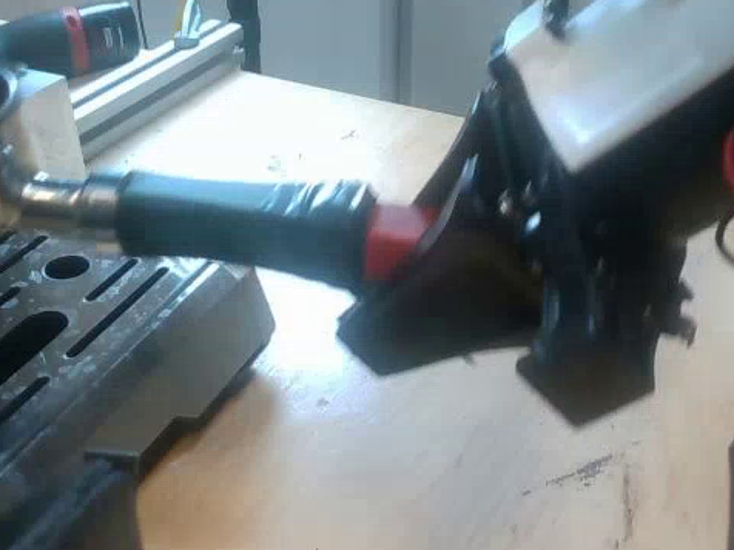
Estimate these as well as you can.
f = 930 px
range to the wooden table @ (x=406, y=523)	0.367 m.
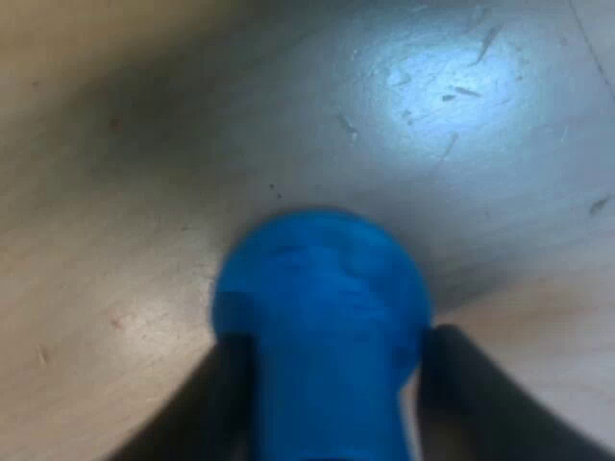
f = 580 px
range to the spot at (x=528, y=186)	0.130 m.
